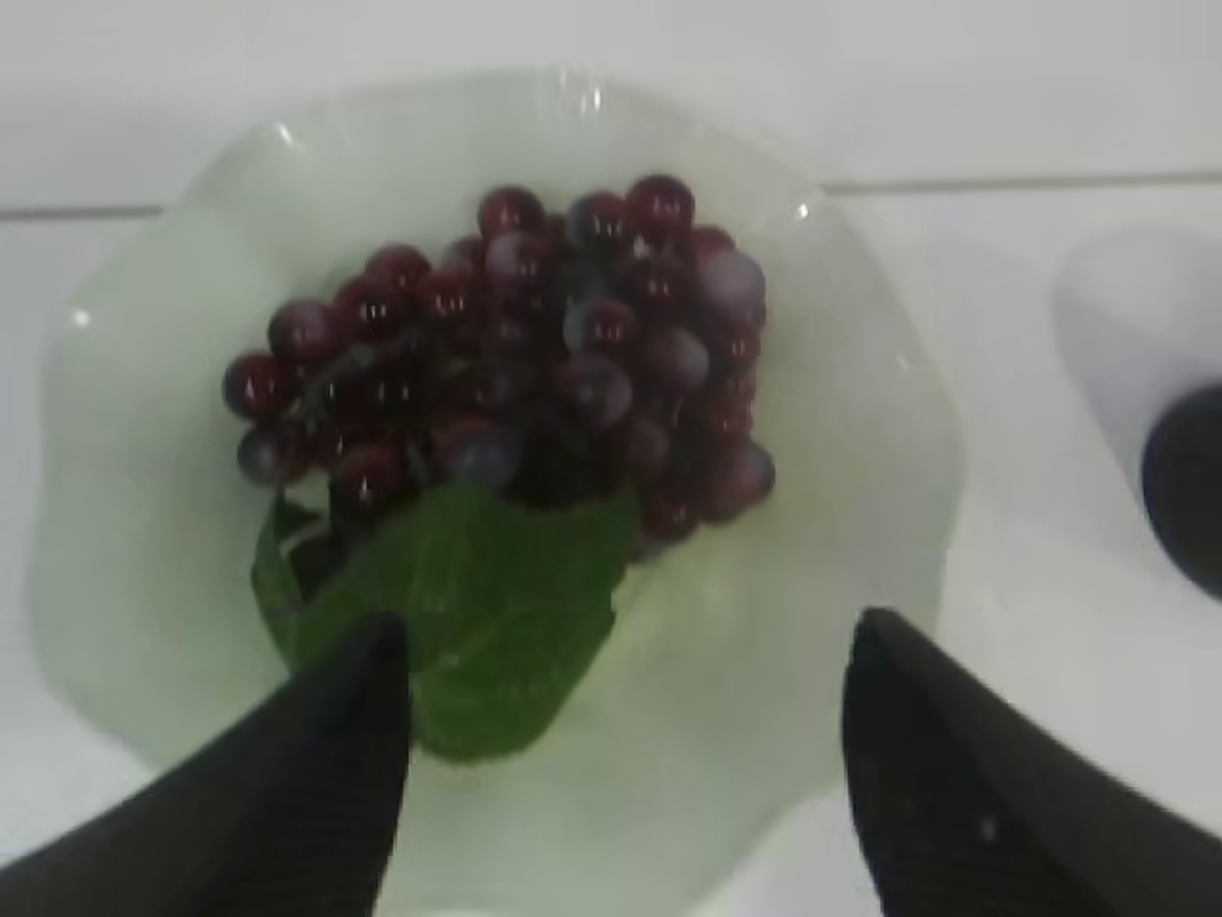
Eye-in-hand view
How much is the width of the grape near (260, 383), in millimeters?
18 mm.
